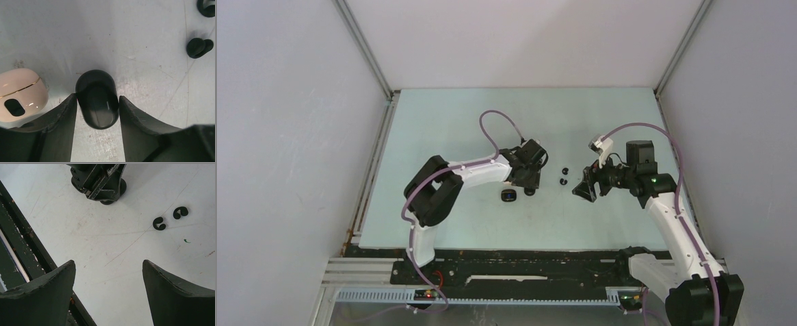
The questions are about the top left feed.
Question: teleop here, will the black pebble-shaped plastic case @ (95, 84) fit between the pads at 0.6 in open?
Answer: no

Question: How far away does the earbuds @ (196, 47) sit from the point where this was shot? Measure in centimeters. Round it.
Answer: I'd estimate 15 cm.

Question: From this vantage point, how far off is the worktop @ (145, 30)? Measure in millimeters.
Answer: Approximately 142 mm.

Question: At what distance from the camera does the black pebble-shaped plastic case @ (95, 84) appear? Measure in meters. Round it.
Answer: Maybe 0.13 m.

